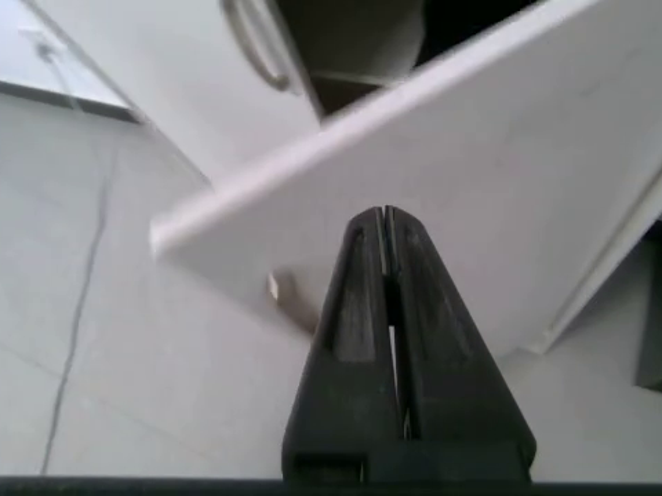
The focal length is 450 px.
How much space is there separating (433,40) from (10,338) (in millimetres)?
1429

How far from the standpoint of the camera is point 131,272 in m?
1.269

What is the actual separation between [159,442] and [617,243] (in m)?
1.066

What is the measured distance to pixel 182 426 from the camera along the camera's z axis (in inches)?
42.71

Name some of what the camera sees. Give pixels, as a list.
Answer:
- white door panel (534, 166)

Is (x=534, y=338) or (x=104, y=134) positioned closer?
(x=534, y=338)

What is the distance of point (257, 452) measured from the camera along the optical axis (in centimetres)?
101.2

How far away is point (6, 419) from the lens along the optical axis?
4.090 ft

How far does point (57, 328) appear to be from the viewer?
1.290 metres

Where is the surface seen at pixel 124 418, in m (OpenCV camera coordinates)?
(-0.508, 0.421, 1.139)

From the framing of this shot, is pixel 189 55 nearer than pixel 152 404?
Yes

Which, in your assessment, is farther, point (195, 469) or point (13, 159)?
point (13, 159)

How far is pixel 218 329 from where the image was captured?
113.4cm

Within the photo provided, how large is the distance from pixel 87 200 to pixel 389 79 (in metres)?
1.241

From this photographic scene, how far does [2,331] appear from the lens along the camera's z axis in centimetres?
134.8

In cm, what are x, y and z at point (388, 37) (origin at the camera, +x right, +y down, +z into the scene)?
(6.1, -22.3, 47.4)

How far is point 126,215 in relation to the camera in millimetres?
1339

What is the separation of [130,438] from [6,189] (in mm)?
971
